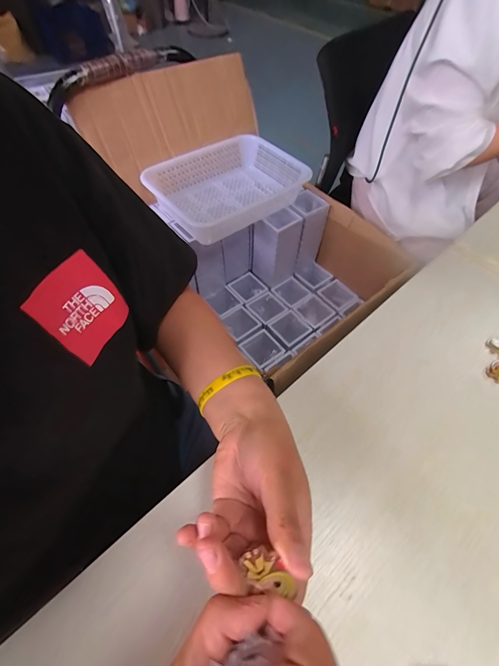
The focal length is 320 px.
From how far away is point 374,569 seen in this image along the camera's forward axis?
0.27 m

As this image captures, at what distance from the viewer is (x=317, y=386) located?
0.35 meters

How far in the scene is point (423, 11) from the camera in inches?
23.64

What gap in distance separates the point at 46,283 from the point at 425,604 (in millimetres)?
372

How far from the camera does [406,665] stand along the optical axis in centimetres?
23.5

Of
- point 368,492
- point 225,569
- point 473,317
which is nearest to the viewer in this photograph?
point 225,569

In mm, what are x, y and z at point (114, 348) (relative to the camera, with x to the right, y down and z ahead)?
(-114, 13, 269)

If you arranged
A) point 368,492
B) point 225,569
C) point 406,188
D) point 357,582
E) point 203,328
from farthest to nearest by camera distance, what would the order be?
point 406,188 → point 203,328 → point 368,492 → point 357,582 → point 225,569

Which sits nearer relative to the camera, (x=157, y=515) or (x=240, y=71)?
(x=157, y=515)

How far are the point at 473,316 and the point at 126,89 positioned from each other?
84.6 cm

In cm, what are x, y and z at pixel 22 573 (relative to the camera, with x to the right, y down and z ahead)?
(-15.0, 15.9, 21.0)

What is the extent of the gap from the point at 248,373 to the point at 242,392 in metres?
0.02

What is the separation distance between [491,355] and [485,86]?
505 millimetres

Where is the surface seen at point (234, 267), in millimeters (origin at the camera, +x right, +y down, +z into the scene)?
(-45, -199, 964)

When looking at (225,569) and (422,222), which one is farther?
(422,222)

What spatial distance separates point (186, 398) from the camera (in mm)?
531

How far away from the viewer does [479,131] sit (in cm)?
60.8

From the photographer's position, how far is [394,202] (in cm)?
82.1

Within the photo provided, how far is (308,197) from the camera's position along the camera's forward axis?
0.89 metres

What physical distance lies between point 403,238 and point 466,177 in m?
0.17

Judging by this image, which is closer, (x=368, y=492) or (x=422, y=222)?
(x=368, y=492)

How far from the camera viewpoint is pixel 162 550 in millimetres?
274

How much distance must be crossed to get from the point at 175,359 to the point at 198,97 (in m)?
0.79
